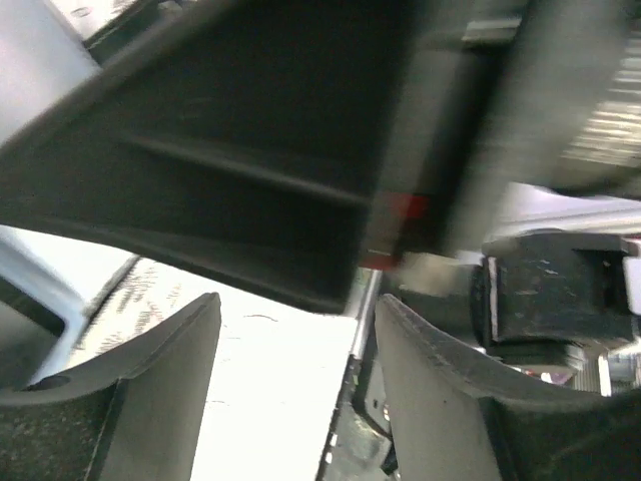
Given point (308, 408) and point (350, 386), return the one closer to the camera.
(A) point (350, 386) (B) point (308, 408)
=> B
Given point (48, 340) and point (355, 196), return the one closer to the camera.
(A) point (48, 340) (B) point (355, 196)
=> B
depth from camera for point (279, 121)
(A) 7.7 cm (B) 2.4 cm (C) 13.6 cm (D) 4.3 cm
=> A
